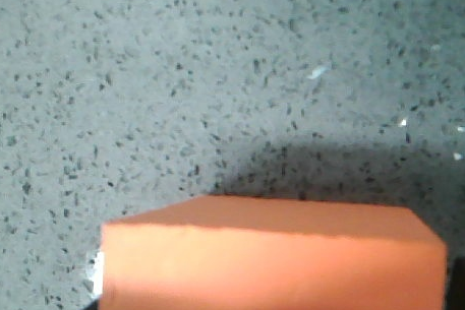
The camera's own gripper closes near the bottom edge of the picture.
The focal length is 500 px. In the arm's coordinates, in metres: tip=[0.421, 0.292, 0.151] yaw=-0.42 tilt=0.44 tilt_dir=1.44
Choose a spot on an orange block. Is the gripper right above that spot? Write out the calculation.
Orange block: at (269, 309)
Where the gripper would land: (313, 301)
Gap right in the picture: about -0.002 m
Gap up in the picture: about 0.005 m
Picture right, in the arm's axes = (cos(yaw), sin(yaw)) = (cos(-0.42), sin(-0.42)) = (0.913, -0.408)
Picture up, in the arm's axes = (-sin(yaw), cos(yaw)) = (0.408, 0.913)
Move = gap right * picture right + gap up * picture up = -0.002 * (0.913, -0.408) + 0.005 * (0.408, 0.913) = (0.000, 0.005) m
New position = tip + move = (0.421, 0.292) + (0.000, 0.005) = (0.421, 0.297) m
Distance to move = sqrt(0.000^2 + 0.005^2) = 0.005 m
Lined up (within 0.02 m)? 0.005 < 0.02, so yes
